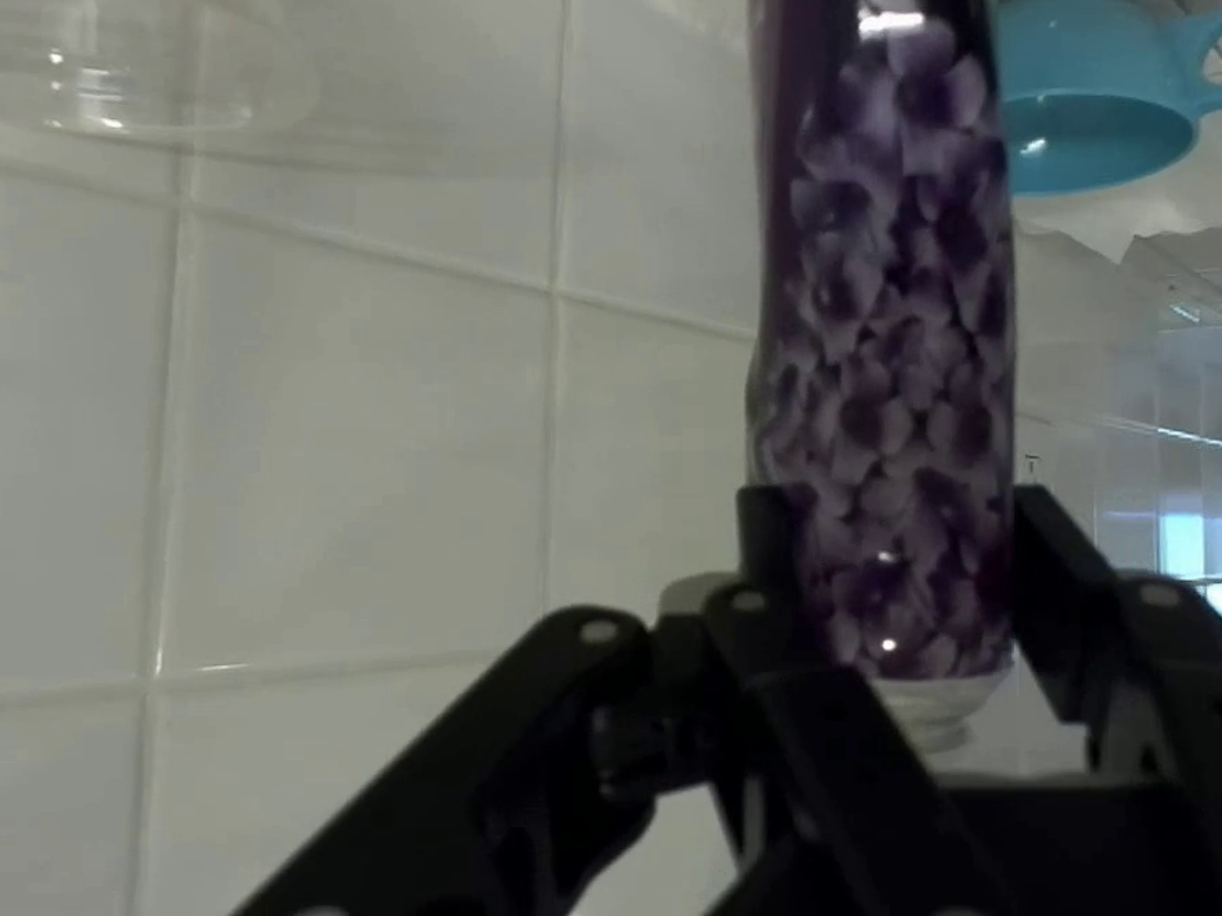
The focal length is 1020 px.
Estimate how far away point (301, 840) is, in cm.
25.4
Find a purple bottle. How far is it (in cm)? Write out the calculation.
Pixel: (879, 384)
Edge pixels: (759, 334), (1013, 333)
Size in the image = sqrt((1013 - 759)**2 + (334 - 333)**2) = 254 px
Physical size ~ 3.9 cm
Depth = focal length * physical size / size in the image = 1020 * 3.9 / 254 = 15.7 cm
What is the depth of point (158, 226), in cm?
23.3
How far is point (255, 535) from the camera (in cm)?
24.7
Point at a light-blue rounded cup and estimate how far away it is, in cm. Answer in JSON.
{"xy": [1107, 93], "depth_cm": 30.4}
